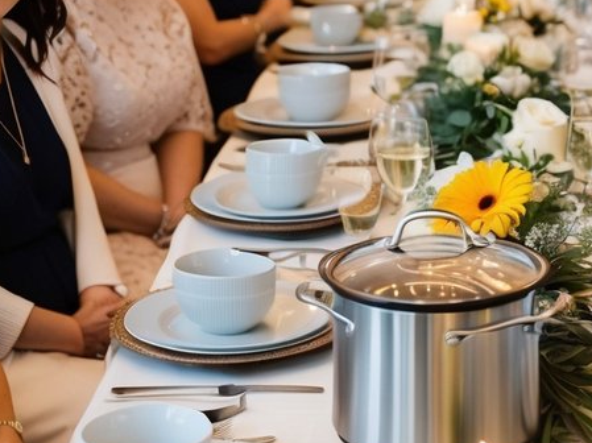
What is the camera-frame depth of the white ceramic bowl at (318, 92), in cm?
268.8
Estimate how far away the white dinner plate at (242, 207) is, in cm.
219.8
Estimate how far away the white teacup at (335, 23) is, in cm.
339.8
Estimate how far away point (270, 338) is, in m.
1.729
